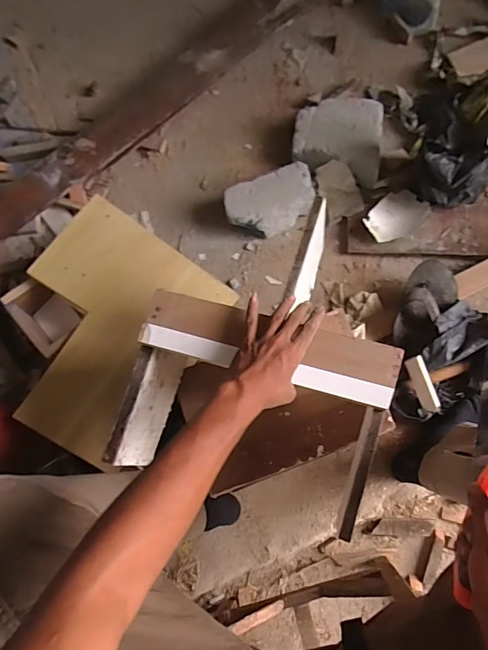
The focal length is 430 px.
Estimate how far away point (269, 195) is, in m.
0.949
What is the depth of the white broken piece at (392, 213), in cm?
96.0
